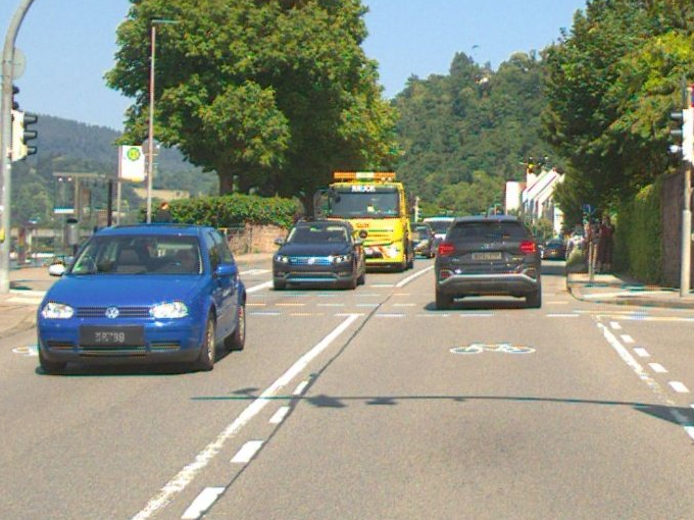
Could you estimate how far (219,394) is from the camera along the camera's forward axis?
46.8 ft

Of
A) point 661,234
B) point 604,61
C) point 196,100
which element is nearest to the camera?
point 661,234

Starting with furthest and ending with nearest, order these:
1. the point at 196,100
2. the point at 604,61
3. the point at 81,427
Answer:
the point at 196,100, the point at 604,61, the point at 81,427

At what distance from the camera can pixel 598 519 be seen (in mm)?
8549

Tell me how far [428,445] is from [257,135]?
224 feet

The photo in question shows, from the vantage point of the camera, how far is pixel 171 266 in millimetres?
17453

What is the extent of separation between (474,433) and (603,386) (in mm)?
3357

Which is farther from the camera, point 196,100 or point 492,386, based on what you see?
point 196,100

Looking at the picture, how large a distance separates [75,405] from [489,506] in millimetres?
5513

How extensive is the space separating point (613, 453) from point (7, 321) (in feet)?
44.8

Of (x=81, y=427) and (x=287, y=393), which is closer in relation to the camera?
(x=81, y=427)

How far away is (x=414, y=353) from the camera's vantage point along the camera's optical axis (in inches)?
705

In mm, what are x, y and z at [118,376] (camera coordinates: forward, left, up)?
(15691, 2111, -1038)

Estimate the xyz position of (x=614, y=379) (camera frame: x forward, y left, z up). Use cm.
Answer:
(1524, -250, -107)

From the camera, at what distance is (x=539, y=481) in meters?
9.51

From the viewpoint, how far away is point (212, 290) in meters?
17.2

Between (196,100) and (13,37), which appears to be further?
(196,100)

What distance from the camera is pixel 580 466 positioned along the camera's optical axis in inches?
393

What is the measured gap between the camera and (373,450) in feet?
35.7

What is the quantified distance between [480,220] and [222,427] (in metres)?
15.2

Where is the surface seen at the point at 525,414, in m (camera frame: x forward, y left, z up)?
(12.61, -1.36, -1.13)

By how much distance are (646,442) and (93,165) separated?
118 ft

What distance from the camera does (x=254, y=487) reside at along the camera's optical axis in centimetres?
962
